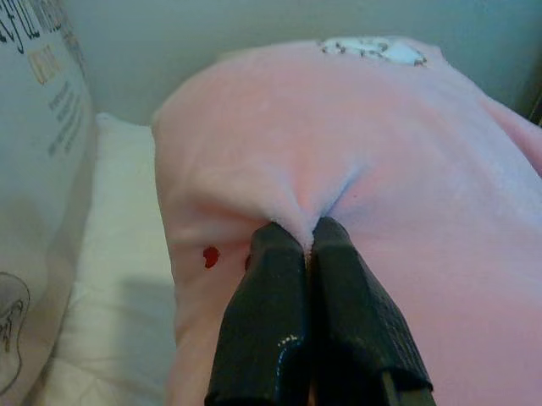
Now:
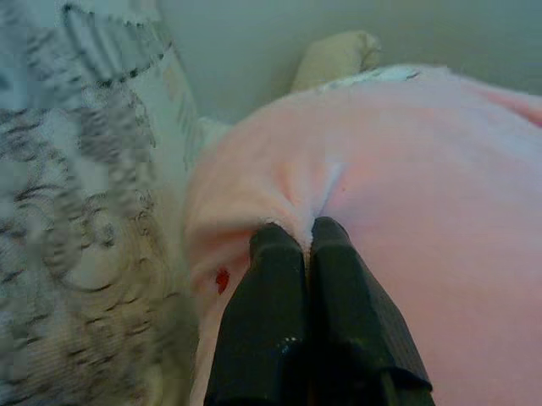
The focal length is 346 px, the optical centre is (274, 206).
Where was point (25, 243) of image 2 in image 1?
out of view
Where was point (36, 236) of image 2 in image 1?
out of view
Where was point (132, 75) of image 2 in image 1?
out of view
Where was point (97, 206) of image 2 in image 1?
out of view
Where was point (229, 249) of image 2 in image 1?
moved
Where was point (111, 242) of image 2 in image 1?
out of view
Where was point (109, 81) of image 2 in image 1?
out of view
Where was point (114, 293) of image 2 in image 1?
out of view
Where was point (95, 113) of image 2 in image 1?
out of view
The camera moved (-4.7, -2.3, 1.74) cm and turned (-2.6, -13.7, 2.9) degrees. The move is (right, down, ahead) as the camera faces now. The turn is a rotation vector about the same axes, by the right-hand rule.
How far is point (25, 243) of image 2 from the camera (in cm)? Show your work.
In image 1: out of view, so can't triangulate
Estimated depth ~ 13.7 cm
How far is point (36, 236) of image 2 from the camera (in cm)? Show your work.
In image 1: out of view, so can't triangulate
Estimated depth ~ 14.3 cm
